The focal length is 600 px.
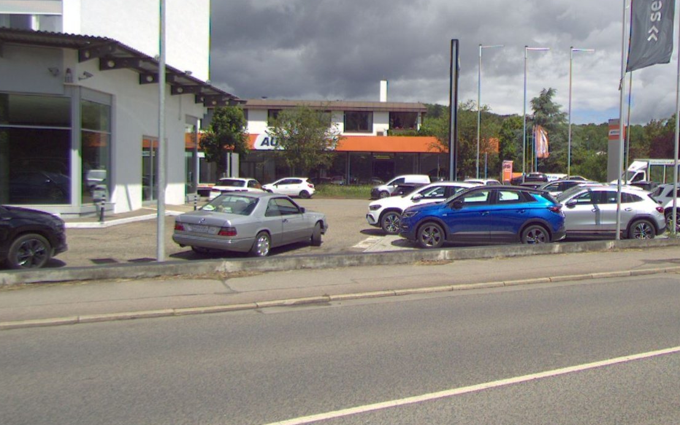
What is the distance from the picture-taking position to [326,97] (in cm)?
4541

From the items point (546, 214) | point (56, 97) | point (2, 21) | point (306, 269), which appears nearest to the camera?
point (306, 269)

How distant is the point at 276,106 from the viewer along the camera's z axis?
151 feet

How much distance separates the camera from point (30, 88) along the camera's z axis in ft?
62.8

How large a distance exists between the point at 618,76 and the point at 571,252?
20.9ft

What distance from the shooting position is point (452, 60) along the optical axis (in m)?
21.0

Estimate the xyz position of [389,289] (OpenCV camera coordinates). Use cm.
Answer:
(73, 107, 876)

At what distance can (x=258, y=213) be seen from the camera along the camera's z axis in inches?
548

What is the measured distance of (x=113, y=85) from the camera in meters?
21.8

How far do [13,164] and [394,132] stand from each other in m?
33.3

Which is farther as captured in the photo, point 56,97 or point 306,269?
point 56,97

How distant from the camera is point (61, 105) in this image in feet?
63.6

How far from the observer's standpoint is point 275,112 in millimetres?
45769

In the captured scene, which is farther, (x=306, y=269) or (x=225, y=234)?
(x=225, y=234)

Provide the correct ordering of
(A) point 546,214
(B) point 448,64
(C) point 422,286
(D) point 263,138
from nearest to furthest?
(C) point 422,286, (A) point 546,214, (B) point 448,64, (D) point 263,138

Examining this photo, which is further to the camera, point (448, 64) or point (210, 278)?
point (448, 64)

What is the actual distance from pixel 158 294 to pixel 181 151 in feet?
68.9

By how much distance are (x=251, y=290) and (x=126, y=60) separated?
14.5 metres

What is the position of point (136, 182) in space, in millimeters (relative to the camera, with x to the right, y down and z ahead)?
(-7521, -1105, 23792)

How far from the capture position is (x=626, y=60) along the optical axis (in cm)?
1568

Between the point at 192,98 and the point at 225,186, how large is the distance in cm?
537

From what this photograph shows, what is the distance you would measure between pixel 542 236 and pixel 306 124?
3172 cm

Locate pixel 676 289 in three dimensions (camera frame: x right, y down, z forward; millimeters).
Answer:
(4995, 1116, 8468)
